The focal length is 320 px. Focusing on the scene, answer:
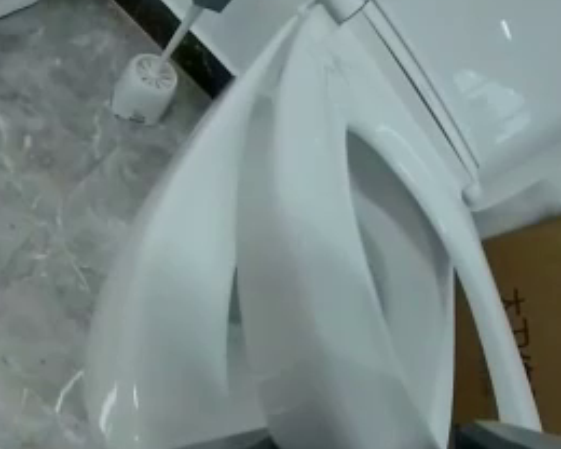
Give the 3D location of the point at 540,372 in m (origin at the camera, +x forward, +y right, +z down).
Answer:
(0.455, 0.494, 0.285)

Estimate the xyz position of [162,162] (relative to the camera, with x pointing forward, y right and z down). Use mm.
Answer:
(698, -245, -128)

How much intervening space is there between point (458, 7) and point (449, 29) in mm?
29

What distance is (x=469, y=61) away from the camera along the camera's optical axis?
0.371 meters

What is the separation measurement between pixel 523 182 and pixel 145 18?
897 millimetres

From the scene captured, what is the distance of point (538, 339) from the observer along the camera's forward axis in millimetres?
501

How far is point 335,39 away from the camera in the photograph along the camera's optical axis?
0.328 meters

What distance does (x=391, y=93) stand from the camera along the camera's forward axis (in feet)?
1.244

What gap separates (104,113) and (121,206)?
0.200m

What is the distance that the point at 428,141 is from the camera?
41.5cm

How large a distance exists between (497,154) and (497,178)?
0.040 m

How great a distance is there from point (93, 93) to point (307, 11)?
524mm

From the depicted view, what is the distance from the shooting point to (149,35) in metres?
0.788

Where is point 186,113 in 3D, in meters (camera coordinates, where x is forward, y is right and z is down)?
(0.783, -0.224, -0.259)

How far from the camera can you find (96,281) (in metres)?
0.535

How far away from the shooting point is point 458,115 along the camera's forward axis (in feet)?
1.382

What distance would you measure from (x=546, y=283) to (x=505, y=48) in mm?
534

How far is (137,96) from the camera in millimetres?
634
